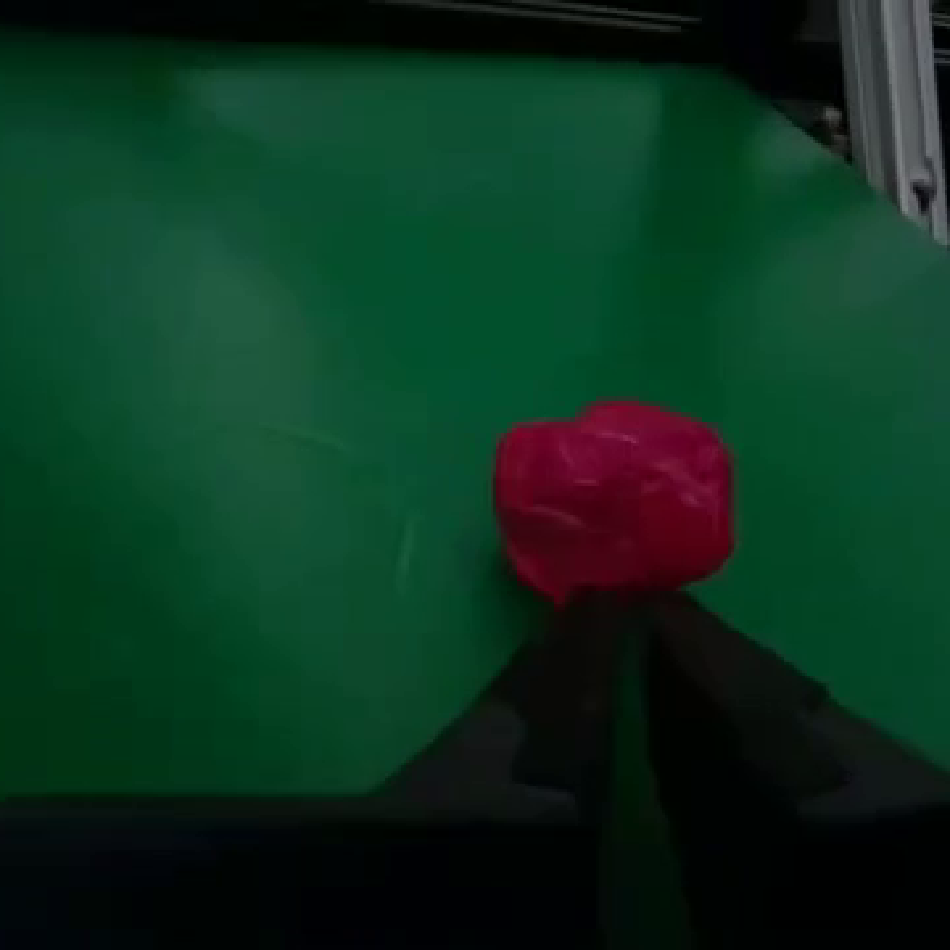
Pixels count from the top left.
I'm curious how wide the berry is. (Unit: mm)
30 millimetres

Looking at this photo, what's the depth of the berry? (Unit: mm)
101 millimetres

